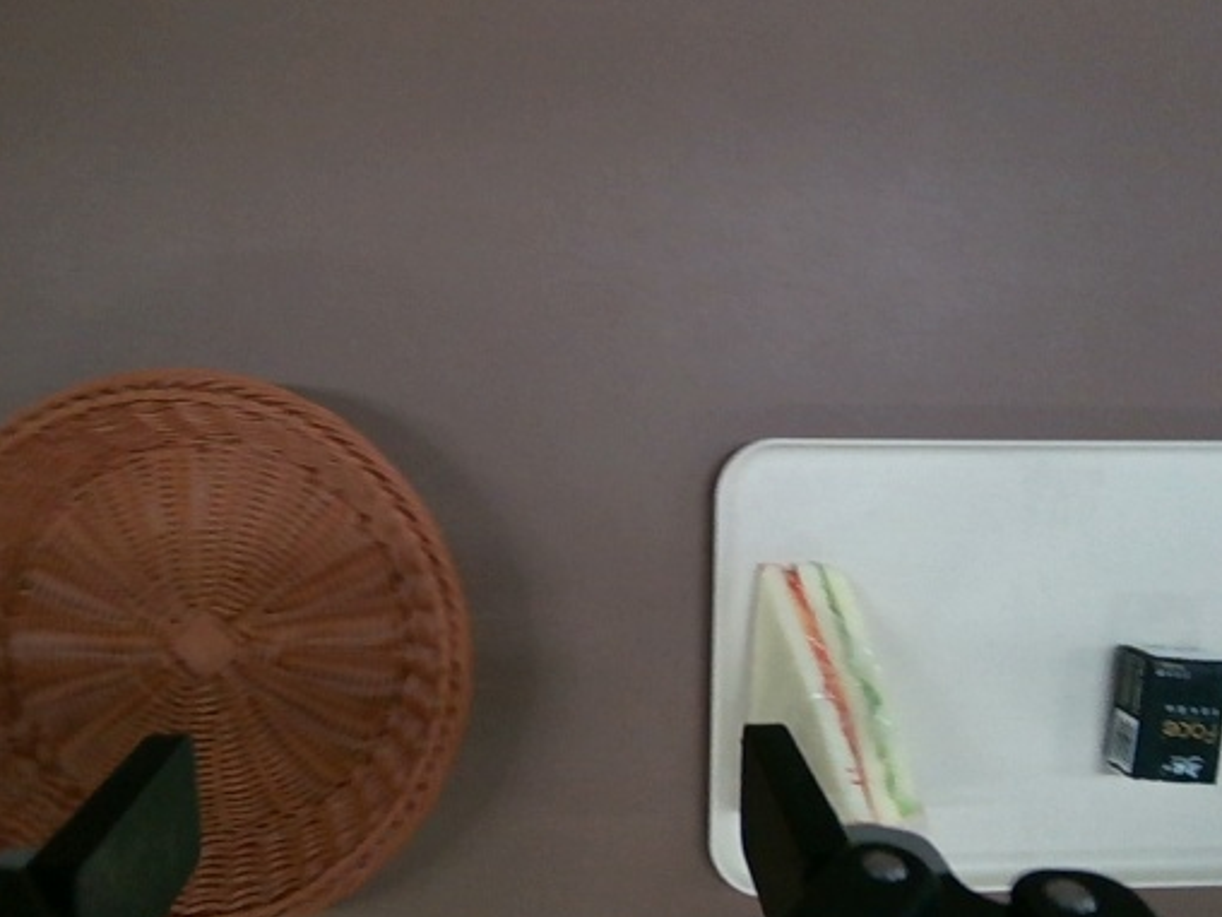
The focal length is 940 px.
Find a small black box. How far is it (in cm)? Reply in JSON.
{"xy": [1167, 716], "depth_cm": 53.2}
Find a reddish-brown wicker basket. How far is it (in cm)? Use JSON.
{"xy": [174, 614], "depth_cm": 50.6}
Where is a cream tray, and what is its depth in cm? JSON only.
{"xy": [1028, 542], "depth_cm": 54.4}
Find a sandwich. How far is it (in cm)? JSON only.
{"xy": [850, 684], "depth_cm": 48.8}
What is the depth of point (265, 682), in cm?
50.8
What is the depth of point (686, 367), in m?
0.53
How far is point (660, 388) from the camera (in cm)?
53.0
